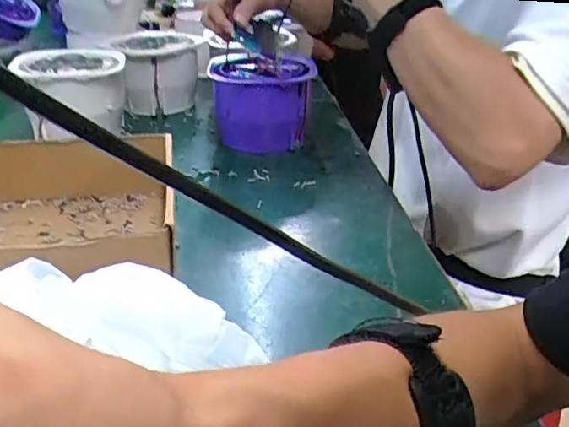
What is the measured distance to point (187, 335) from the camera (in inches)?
14.22

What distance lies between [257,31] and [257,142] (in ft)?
0.45

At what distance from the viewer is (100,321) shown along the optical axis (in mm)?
345

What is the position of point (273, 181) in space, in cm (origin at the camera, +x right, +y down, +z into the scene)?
(-1.3, -3.7, 61.9)

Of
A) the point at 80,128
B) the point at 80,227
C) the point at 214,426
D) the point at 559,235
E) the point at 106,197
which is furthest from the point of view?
the point at 559,235

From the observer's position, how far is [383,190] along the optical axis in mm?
596

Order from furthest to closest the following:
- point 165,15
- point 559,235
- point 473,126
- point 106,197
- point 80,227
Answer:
1. point 165,15
2. point 559,235
3. point 106,197
4. point 80,227
5. point 473,126

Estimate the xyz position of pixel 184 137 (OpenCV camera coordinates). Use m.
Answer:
(-0.136, -0.103, 0.745)

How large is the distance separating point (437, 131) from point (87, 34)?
588 millimetres

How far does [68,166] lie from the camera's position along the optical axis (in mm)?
560

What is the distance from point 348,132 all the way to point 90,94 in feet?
1.10

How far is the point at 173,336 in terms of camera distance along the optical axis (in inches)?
14.04

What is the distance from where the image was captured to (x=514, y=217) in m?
0.60

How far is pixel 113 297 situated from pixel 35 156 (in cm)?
26.2

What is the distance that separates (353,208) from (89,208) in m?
0.27

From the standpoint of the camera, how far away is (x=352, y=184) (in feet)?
2.00

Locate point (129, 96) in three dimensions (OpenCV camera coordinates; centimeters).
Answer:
(-21.6, -16.3, 76.2)

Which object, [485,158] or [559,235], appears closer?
[485,158]

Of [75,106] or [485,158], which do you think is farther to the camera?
[75,106]

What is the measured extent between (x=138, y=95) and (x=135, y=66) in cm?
4.7

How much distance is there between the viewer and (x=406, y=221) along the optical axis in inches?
21.57

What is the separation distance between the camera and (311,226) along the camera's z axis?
1.775 feet

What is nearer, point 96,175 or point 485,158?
point 485,158
